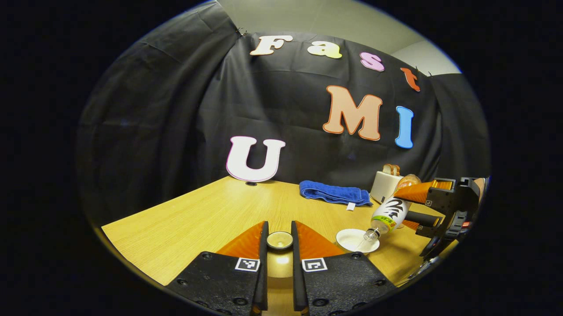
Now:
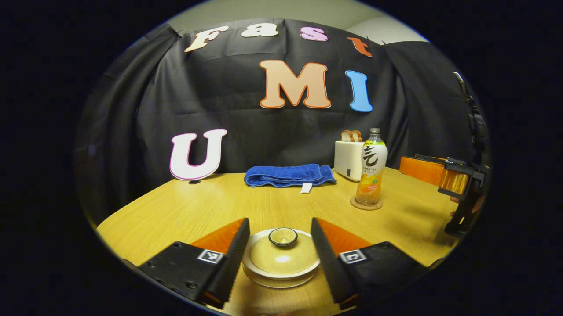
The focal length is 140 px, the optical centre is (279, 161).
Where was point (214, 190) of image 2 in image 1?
[270, 195]
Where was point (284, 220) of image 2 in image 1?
[337, 229]
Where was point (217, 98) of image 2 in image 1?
[283, 111]
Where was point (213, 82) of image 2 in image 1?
[281, 95]
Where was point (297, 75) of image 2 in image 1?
[357, 106]
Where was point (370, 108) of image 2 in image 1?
[411, 145]
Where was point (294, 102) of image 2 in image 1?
[351, 131]
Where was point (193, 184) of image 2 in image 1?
[250, 186]
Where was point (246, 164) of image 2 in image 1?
[295, 176]
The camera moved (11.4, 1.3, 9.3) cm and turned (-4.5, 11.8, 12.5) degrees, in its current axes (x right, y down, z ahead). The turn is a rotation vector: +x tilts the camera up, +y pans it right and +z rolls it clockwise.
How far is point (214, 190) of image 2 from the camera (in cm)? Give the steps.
Match in image 1: (270, 195)
Lens distortion: too large to triangulate
Depth by eye ≈ 42.4 cm
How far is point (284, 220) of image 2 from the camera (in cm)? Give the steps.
Match in image 1: (337, 229)
Lens distortion: too large to triangulate
Depth by eye ≈ 25.6 cm
